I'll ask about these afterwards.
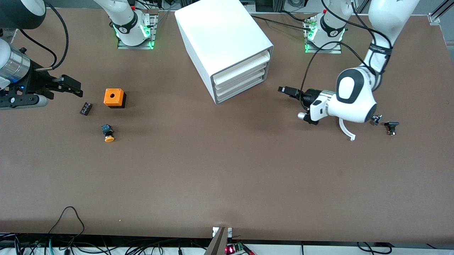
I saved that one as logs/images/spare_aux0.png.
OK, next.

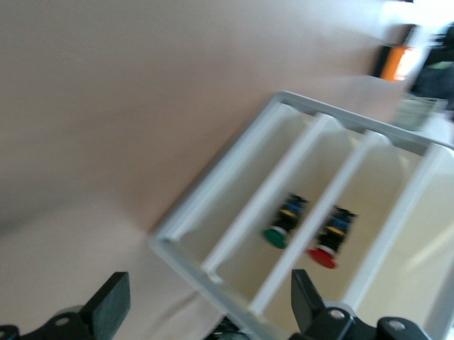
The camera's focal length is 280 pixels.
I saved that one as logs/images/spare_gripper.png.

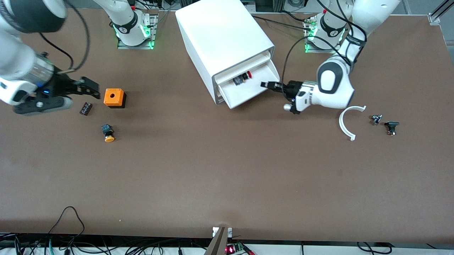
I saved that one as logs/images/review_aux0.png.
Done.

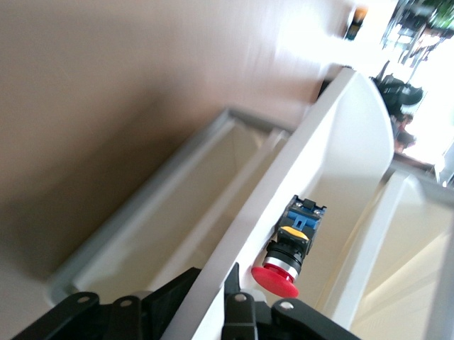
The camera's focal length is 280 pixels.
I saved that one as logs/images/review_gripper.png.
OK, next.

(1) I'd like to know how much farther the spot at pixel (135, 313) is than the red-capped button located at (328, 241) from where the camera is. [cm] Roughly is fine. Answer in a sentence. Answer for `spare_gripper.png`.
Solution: Depth difference is 5 cm.
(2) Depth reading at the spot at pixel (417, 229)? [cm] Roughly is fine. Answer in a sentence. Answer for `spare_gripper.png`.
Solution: The depth is 40 cm.
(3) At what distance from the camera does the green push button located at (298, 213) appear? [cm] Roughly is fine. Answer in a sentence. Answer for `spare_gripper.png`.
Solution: It's roughly 38 cm from the lens.
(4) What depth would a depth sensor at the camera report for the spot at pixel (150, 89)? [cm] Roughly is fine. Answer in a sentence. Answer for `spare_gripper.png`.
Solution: The depth is 25 cm.
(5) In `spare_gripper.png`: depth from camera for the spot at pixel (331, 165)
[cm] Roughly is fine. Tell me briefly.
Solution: 41 cm from the camera.
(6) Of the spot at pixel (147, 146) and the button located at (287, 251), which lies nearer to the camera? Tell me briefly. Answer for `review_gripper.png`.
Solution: The button located at (287, 251).
